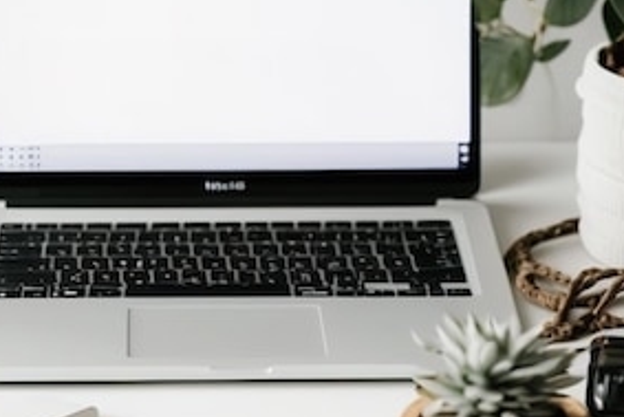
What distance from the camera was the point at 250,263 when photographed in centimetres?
141

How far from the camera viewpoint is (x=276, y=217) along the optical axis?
1514 millimetres

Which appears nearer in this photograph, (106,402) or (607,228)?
(106,402)

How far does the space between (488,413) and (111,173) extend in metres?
0.55

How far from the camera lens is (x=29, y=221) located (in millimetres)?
1497

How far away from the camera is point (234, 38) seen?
1.54 metres

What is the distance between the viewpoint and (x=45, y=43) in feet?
5.02

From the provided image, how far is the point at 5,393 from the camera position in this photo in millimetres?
1228

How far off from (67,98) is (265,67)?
172 millimetres

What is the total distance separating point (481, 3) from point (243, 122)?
0.80 ft

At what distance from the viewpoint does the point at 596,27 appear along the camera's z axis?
175cm

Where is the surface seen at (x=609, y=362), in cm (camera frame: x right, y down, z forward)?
(19, 10, 118)

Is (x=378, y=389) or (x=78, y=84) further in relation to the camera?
(x=78, y=84)

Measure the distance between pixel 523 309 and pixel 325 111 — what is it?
0.88 feet

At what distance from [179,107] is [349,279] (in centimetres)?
26

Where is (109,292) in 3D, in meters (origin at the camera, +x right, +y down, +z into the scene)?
(-0.15, 0.06, 1.36)

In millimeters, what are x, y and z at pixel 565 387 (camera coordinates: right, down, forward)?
(154, 109, 1112)

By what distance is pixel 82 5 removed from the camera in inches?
60.2

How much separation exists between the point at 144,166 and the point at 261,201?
4.1 inches

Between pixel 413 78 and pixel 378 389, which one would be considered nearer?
pixel 378 389

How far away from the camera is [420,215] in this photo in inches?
60.0
